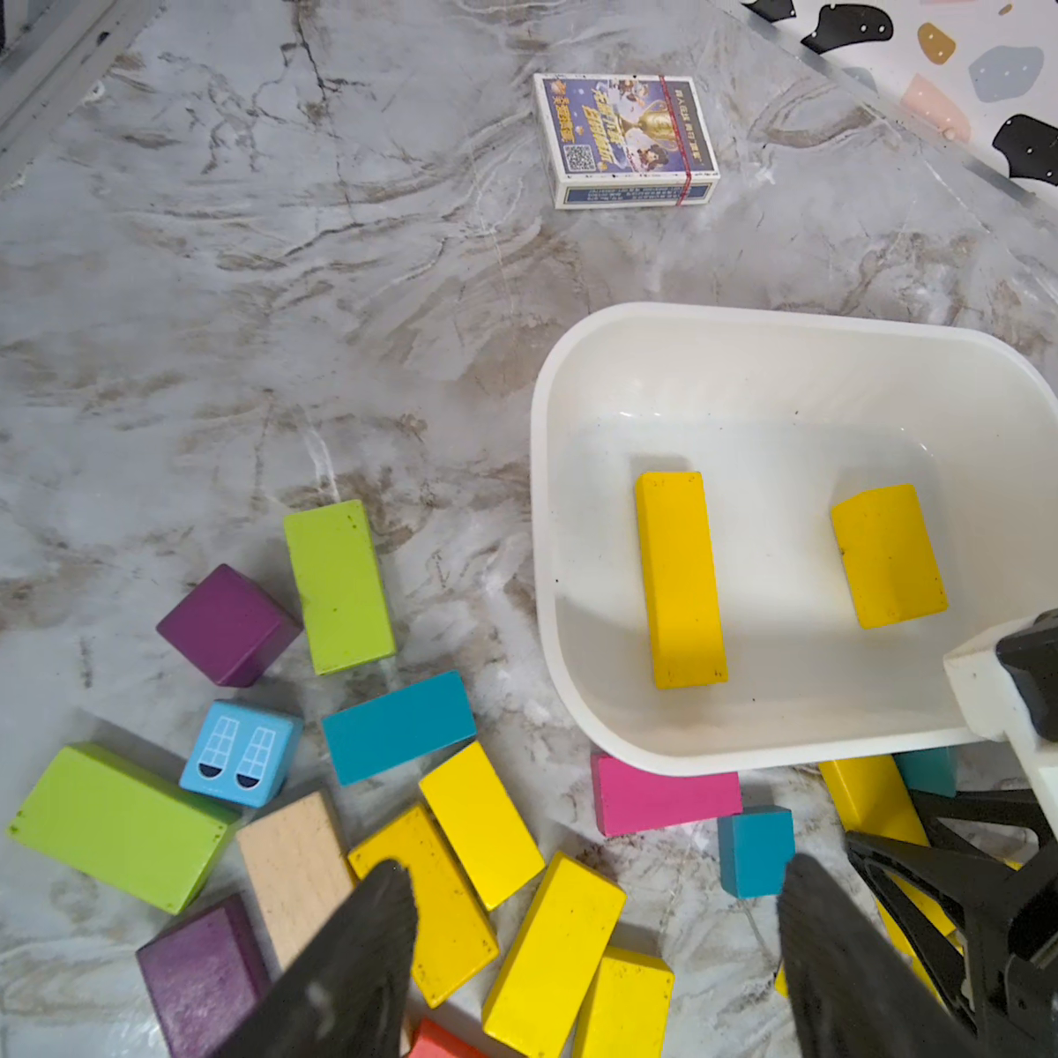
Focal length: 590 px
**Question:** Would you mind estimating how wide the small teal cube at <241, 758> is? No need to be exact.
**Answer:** About 3 cm.

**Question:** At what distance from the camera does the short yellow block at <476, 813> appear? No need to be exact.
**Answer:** It's roughly 21 cm from the lens.

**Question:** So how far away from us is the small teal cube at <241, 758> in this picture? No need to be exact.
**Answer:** 20 cm or so.

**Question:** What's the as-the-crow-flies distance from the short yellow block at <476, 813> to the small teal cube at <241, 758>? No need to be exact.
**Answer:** 8 cm

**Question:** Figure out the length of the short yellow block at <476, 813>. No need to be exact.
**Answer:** It comes to about 5 cm.

